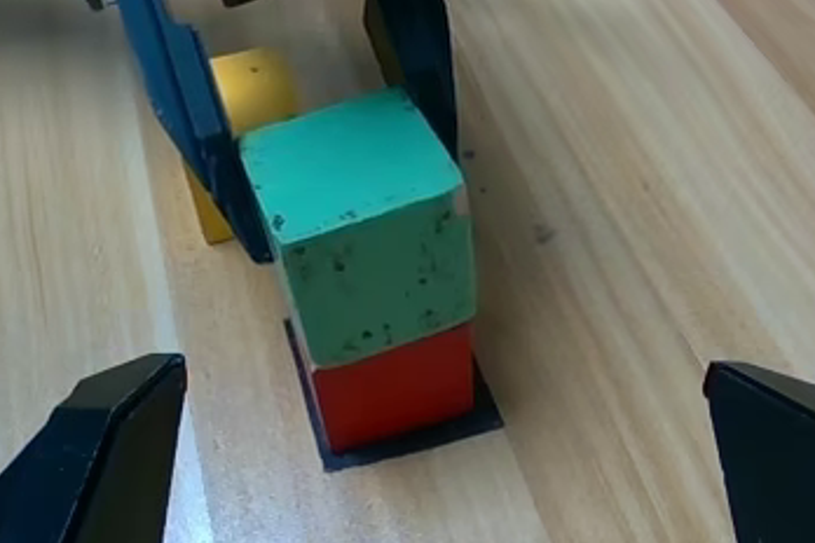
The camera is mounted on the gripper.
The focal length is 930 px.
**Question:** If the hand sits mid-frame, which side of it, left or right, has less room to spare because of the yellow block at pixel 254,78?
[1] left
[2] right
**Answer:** 1

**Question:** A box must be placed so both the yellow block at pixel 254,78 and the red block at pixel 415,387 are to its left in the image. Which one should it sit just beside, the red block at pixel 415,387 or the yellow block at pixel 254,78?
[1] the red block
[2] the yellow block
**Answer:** 1

